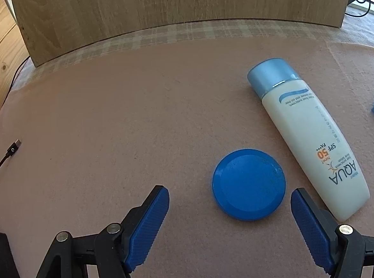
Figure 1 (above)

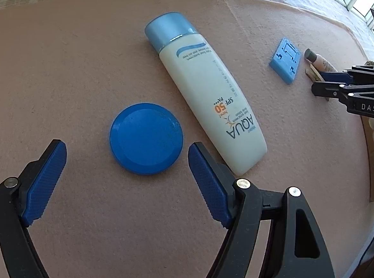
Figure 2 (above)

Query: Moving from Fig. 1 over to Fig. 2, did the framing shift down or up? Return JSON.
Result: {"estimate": "down"}
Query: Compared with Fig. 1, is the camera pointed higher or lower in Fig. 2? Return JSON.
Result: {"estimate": "lower"}
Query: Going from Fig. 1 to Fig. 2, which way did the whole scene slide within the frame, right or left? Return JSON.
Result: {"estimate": "left"}
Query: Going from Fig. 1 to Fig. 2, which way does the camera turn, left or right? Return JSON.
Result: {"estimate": "right"}
